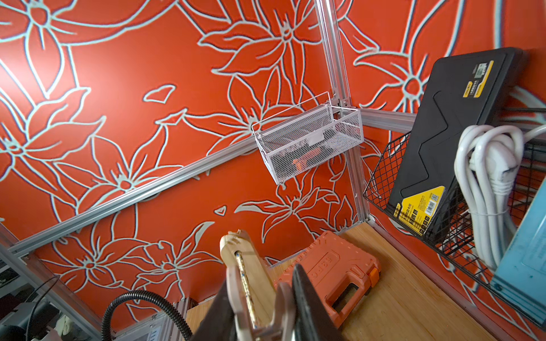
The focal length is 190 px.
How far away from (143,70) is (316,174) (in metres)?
0.584

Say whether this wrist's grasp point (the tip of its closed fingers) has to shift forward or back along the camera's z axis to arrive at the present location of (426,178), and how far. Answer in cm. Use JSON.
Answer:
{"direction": "forward", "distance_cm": 19.4}

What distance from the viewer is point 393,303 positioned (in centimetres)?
47.4

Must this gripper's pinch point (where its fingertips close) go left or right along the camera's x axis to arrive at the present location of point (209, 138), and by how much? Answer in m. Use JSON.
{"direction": "left", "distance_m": 0.170}

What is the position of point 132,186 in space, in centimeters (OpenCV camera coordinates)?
(-39.2, 5.5, 55.9)

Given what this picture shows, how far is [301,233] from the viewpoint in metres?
0.744

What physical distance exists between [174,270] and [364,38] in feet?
2.840

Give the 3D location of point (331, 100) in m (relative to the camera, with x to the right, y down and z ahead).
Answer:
(0.197, -0.188, 0.586)

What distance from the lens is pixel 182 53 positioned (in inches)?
19.14

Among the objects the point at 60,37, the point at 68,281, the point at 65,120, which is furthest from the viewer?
the point at 68,281

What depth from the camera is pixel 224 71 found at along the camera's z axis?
0.519 m

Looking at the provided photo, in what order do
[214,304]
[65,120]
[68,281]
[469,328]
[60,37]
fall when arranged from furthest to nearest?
1. [68,281]
2. [65,120]
3. [60,37]
4. [469,328]
5. [214,304]

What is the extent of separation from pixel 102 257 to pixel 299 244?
0.669 metres

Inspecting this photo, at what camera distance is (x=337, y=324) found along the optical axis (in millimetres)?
448

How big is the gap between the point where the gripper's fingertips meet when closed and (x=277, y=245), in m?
0.687

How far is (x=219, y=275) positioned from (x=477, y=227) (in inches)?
28.67

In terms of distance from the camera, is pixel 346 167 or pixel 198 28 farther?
pixel 346 167

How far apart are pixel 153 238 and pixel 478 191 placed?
757 mm

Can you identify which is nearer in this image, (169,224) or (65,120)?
(65,120)

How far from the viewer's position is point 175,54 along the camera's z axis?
1.584 feet

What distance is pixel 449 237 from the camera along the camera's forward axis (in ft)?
0.912

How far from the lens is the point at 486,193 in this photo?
21.1 centimetres

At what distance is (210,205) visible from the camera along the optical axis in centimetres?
62.8

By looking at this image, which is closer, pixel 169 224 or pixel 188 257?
pixel 169 224

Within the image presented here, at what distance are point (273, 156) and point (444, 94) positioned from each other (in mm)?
305

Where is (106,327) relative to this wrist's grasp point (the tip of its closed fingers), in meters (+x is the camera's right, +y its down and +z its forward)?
(-0.219, 0.155, 0.164)

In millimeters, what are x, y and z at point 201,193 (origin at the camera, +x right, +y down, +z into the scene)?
(-210, 80, 608)
